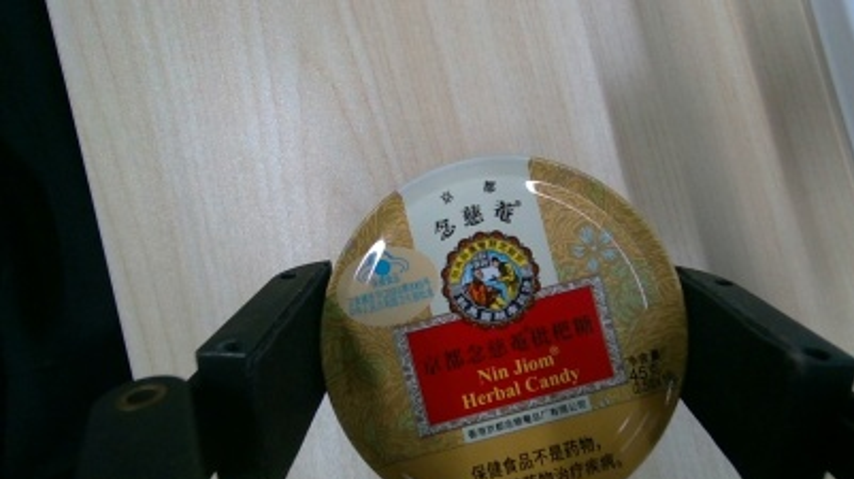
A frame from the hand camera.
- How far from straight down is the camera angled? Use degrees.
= 5
